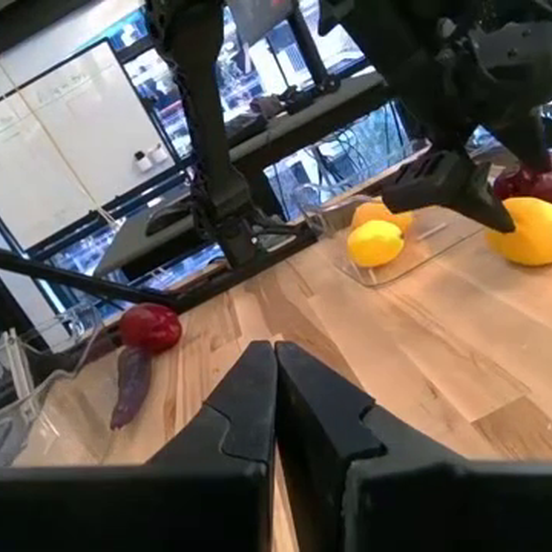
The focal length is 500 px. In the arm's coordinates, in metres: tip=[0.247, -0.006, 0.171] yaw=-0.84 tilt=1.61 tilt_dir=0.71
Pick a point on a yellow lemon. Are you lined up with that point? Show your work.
Yellow lemon: at (535, 246)
Where the gripper would land if lowered straight down: below the picture
Offset right in the picture: about 0.190 m
Offset up in the picture: about 0.299 m
Picture right, in the arm's axes = (cos(yaw), sin(yaw)) = (cos(-0.84), sin(-0.84)) = (0.667, -0.745)
Picture up, in the arm's axes = (-sin(yaw), cos(yaw)) = (0.745, 0.667)
Move = offset right * picture right + offset up * picture up = 0.190 * (0.667, -0.745) + 0.299 * (0.745, 0.667) = (0.349, 0.058) m
Target = tip + move = (0.247, -0.006) + (0.349, 0.058) = (0.596, 0.052) m
Length of the move = sqrt(0.349^2 + 0.058^2) = 0.354 m
Lined up (within 0.02 m)? 0.354 >= 0.02, so no
